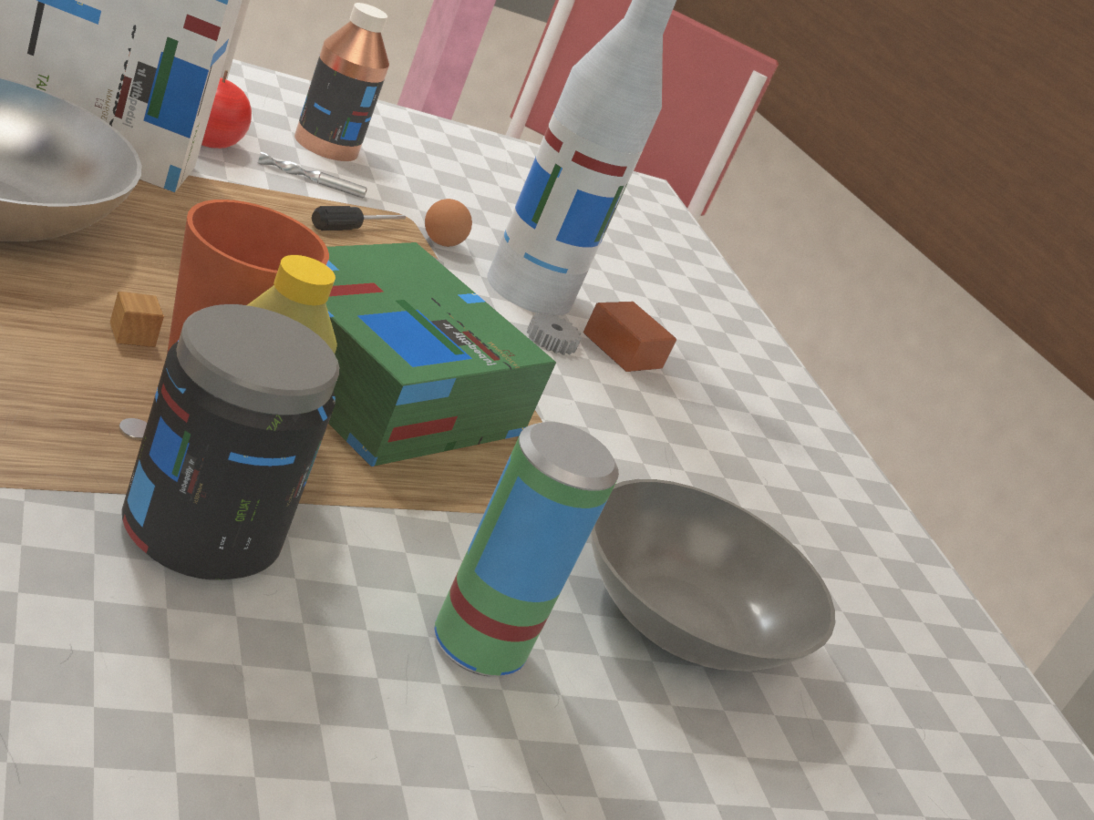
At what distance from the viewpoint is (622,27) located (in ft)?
3.378

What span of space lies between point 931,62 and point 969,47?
173 mm

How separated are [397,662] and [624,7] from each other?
1.998 m

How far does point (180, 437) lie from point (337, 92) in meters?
0.608

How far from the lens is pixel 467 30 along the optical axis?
329.6 cm

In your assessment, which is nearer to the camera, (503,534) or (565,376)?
(503,534)

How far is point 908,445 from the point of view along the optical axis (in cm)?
344.0

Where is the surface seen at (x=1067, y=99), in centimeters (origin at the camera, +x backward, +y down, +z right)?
(-445.2, -100.8, 168.9)

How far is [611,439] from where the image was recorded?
987 millimetres

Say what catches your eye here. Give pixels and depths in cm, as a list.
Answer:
- ball (448, 222): 112.9 cm
- block (629, 335): 108.2 cm

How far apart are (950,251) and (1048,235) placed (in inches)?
16.01

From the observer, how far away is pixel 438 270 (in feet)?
3.154

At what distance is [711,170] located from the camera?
2.538 metres

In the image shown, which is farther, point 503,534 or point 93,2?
point 93,2

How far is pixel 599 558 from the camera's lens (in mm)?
777

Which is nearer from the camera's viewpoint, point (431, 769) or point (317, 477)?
point (431, 769)

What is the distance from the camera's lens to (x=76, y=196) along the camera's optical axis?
37.53 inches

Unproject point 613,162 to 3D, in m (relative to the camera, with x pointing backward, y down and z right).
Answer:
(-1.055, -0.190, 0.051)
